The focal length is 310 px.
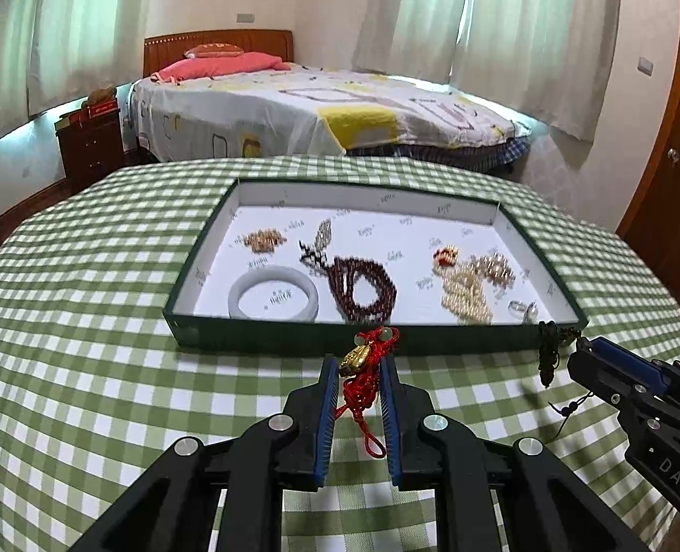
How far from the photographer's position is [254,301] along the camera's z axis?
22.9 centimetres

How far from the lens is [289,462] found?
66 mm

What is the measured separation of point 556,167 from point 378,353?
176.5 centimetres

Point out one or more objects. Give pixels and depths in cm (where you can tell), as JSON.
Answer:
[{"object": "green tray", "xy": [279, 336], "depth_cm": 18.1}, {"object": "green checked cloth", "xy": [109, 366], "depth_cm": 16.8}, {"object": "gold pendant", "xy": [366, 366], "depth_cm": 12.1}, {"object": "bed", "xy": [309, 111], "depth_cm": 52.0}, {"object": "black pendant", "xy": [547, 353], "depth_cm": 15.4}, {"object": "pale bangle", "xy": [273, 298]}]

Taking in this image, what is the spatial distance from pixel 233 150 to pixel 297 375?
0.713 m

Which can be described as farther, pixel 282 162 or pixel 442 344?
pixel 282 162

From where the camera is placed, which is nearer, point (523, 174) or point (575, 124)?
point (575, 124)

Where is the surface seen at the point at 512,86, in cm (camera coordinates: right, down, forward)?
(87.5, -100.9, 120.0)

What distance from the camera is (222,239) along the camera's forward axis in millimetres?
285

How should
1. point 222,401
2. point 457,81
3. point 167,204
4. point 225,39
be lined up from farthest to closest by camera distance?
1. point 225,39
2. point 457,81
3. point 167,204
4. point 222,401

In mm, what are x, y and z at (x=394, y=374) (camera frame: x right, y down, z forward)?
(19, 34, 102)

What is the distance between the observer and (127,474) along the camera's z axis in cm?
11.6

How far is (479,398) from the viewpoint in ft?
0.588

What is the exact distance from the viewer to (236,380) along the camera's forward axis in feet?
0.585

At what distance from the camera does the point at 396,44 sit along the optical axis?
1531mm

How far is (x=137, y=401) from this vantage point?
0.154m

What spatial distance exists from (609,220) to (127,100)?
10.056 feet

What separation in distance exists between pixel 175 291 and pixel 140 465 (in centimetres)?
11.5
